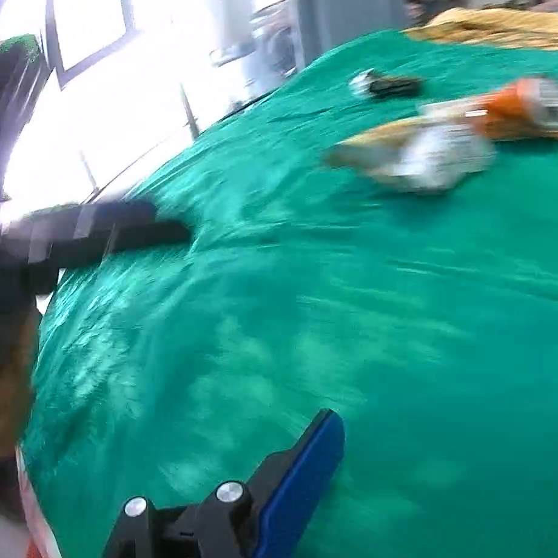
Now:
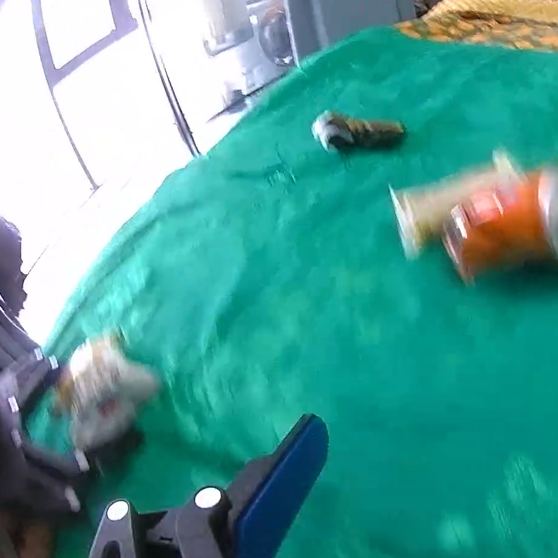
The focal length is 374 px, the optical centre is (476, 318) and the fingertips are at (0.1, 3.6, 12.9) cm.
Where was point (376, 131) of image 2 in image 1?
[403, 83]
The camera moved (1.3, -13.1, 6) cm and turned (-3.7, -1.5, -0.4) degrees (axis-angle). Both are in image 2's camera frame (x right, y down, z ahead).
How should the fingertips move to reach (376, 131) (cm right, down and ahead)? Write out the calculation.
In image 1: (403, 83)
Lens distortion: too large to triangulate
Estimated depth ≈ 27.8 cm
Right of the camera ≈ -8.3 cm
Down from the camera ≈ -15.7 cm
Offset = (right, down, depth) − fingertips = (-8.3, -15.7, 27.8) − (0.1, 3.6, 12.9) = (-8.4, -19.3, 14.9) cm
Between the fingers? no
